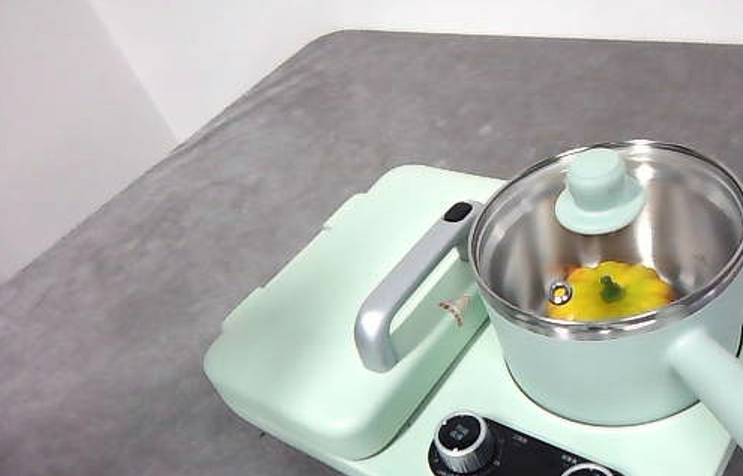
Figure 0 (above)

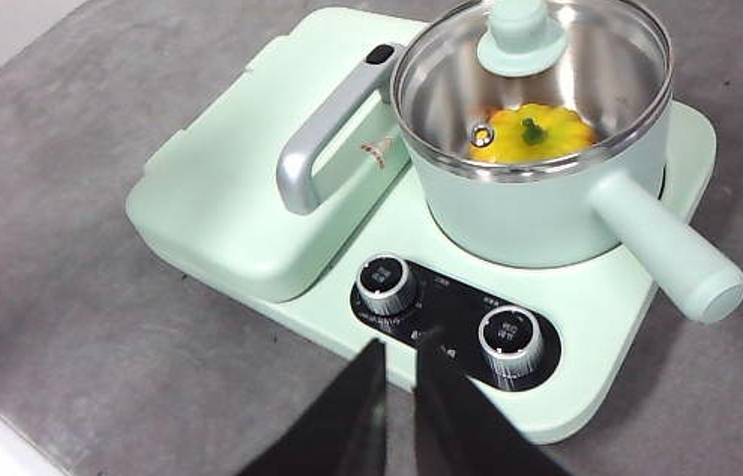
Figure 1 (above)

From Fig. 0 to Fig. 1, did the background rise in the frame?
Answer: yes
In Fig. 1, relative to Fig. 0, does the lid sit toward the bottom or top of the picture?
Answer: top
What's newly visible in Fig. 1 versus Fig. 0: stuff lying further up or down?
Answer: down
